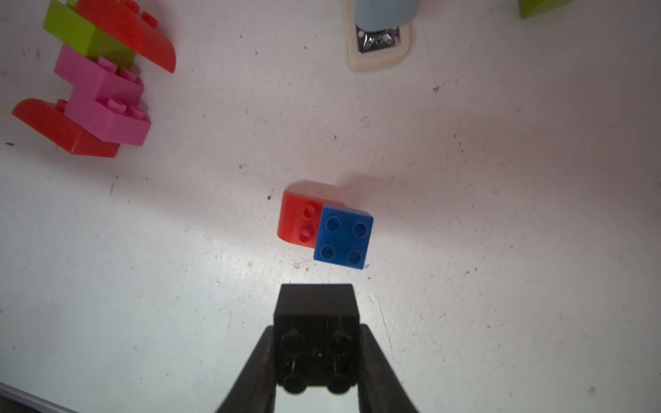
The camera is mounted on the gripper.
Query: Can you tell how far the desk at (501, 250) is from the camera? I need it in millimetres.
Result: 173mm
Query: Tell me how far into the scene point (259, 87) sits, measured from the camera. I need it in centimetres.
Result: 17.2cm
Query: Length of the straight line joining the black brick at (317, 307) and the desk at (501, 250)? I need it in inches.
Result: 6.4in
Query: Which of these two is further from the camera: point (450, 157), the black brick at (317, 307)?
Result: point (450, 157)
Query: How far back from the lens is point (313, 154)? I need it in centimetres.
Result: 17.5cm
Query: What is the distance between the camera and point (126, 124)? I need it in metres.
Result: 0.165m
